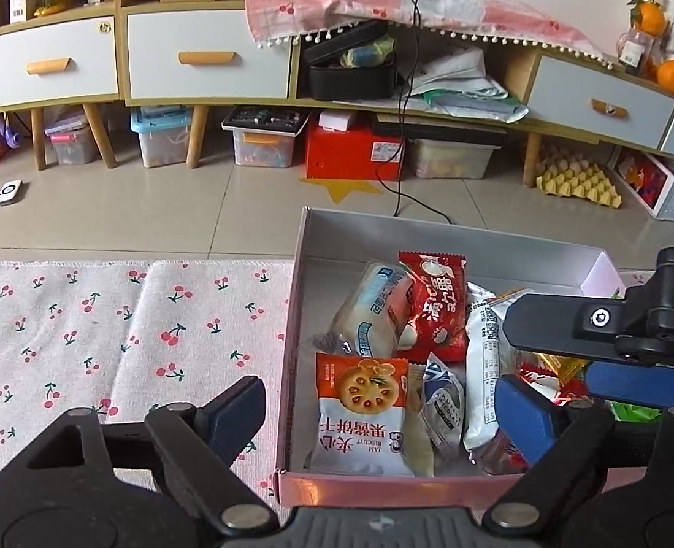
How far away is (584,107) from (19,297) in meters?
1.158

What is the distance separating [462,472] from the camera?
0.211m

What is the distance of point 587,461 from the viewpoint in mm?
68

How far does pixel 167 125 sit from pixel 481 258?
884mm

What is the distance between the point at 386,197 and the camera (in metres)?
1.029

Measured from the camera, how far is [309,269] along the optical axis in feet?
1.081

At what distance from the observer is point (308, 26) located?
0.818 m

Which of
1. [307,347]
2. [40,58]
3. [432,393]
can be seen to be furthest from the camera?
[40,58]

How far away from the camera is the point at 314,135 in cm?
99.3

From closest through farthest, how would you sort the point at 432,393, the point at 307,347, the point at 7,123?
the point at 432,393 < the point at 307,347 < the point at 7,123

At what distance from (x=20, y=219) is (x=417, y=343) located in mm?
991

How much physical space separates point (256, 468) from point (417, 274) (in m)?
0.158

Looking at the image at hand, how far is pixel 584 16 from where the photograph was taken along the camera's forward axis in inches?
39.99

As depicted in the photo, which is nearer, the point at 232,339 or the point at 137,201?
the point at 232,339

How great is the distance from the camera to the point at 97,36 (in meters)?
0.783

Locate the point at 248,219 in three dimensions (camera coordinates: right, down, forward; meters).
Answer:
(-0.183, -0.111, 0.930)

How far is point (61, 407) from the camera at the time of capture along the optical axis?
0.752ft

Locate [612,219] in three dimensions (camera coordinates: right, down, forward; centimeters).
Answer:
(75.6, -15.2, 109.2)

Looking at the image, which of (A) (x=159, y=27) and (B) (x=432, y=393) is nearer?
(B) (x=432, y=393)

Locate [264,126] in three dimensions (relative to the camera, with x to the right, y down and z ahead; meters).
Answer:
(-0.164, -0.325, 0.969)

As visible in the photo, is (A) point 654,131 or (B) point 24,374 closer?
(B) point 24,374

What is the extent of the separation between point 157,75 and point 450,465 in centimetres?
94.7

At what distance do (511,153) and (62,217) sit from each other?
46.69 inches
